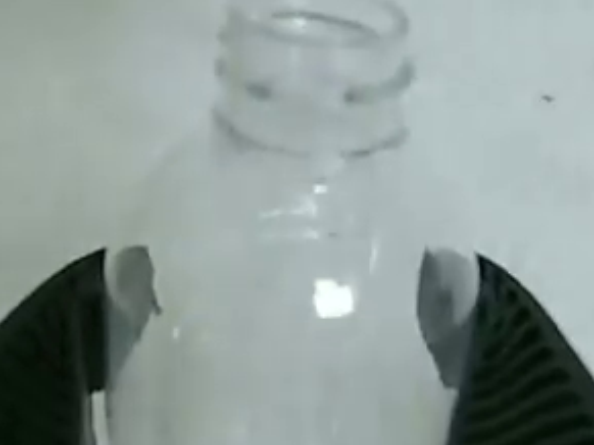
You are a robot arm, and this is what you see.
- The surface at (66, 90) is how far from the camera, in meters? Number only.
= 0.21
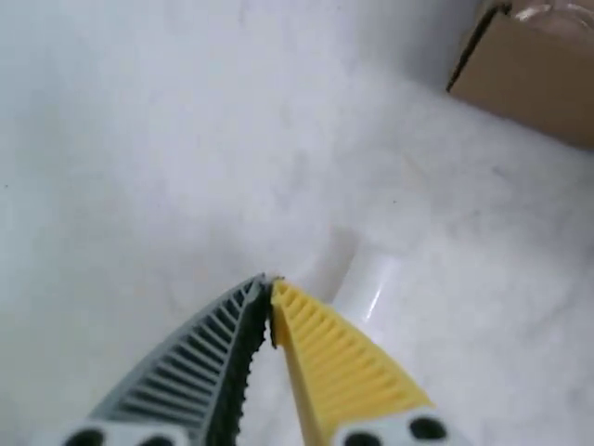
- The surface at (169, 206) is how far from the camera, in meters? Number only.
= 0.19
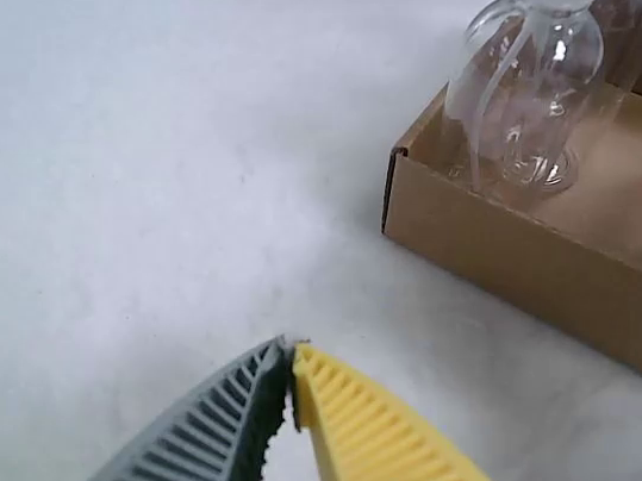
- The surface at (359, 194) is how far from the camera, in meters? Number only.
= 0.27
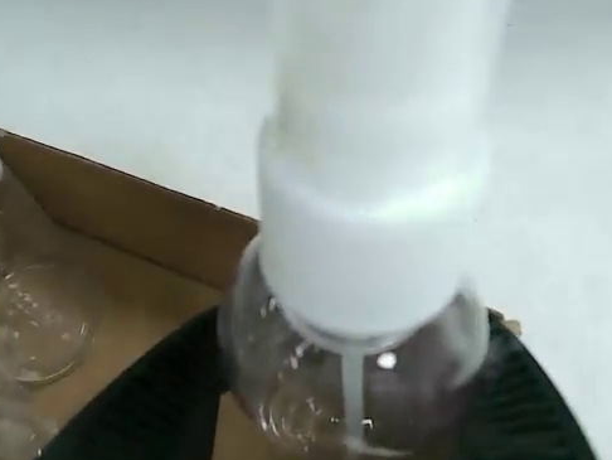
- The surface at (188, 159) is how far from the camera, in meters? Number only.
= 0.23
